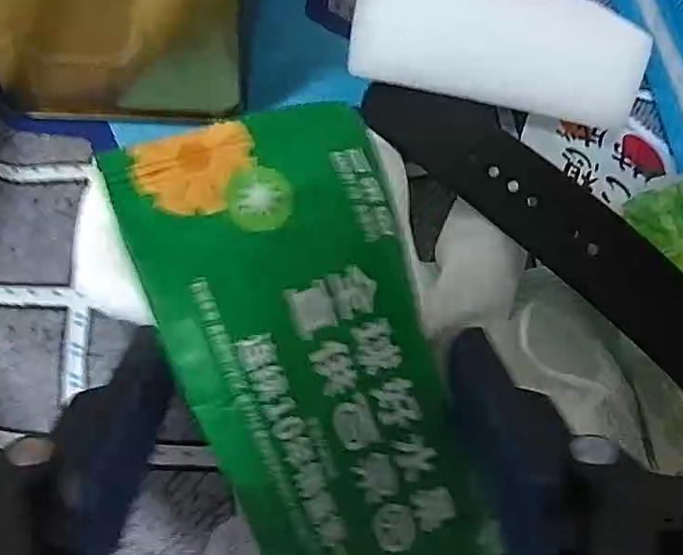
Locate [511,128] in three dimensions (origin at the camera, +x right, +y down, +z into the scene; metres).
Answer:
(0.052, -0.044, 0.166)

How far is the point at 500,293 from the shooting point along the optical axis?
13.2 cm

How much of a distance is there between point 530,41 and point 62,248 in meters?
0.137

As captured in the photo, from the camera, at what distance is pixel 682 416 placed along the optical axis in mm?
127

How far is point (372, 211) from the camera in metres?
0.110

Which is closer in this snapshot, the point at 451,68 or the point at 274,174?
the point at 274,174

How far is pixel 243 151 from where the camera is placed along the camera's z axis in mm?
104

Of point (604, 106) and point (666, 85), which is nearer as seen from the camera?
point (604, 106)

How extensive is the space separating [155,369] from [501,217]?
8.6cm

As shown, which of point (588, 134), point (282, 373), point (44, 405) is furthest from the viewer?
point (588, 134)

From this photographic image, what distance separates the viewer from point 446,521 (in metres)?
0.105

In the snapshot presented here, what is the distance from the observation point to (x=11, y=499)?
66 mm

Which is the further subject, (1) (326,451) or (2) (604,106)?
(2) (604,106)

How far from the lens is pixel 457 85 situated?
14.1cm

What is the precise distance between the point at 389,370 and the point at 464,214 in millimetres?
53

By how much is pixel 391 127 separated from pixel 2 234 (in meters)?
0.112

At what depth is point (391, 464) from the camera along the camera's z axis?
104 millimetres

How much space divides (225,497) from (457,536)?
53 millimetres

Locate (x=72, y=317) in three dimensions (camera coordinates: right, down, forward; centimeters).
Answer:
(-6.8, 1.2, 13.5)

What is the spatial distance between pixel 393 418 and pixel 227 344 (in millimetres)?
33

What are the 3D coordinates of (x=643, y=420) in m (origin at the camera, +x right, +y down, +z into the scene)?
(0.077, 0.039, 0.130)

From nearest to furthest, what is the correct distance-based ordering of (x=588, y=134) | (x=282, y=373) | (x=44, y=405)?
(x=282, y=373) → (x=44, y=405) → (x=588, y=134)

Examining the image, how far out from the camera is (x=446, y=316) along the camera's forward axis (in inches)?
4.87
